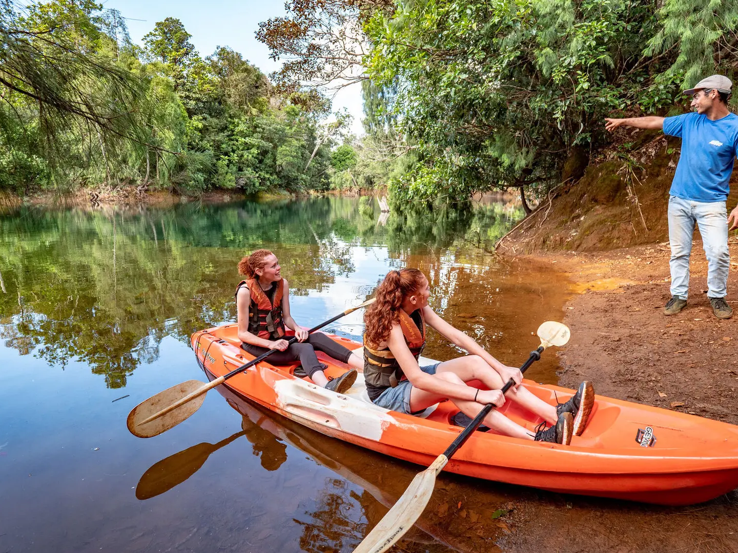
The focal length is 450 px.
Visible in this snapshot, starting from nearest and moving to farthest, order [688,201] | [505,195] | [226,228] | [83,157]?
[83,157]
[688,201]
[226,228]
[505,195]

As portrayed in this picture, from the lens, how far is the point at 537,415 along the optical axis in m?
2.75

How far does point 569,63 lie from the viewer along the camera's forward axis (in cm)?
692

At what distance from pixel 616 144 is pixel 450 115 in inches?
126

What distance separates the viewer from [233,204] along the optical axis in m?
34.2

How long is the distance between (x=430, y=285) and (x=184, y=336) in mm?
3783

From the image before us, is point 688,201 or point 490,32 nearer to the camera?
point 688,201

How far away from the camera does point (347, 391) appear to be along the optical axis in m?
3.53

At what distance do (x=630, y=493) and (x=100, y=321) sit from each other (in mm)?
6245

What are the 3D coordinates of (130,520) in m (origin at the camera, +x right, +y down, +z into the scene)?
(-1.34, 1.37, 2.57)

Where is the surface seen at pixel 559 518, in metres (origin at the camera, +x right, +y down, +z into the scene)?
(0.96, 1.22, 2.25)

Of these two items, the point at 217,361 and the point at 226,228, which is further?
the point at 226,228

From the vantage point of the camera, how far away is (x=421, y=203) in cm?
1258

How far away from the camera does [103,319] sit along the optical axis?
619 centimetres

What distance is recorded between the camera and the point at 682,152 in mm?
4009

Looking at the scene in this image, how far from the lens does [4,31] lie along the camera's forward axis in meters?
2.57

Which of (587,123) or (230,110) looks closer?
(587,123)

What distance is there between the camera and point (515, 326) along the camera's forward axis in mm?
5153

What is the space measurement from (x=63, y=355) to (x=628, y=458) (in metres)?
5.34

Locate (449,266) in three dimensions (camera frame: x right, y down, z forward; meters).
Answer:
(1.58, -0.20, 8.86)

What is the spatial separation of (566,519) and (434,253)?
8612 mm

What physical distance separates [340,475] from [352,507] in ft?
1.11

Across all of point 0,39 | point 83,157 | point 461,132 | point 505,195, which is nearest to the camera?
point 0,39
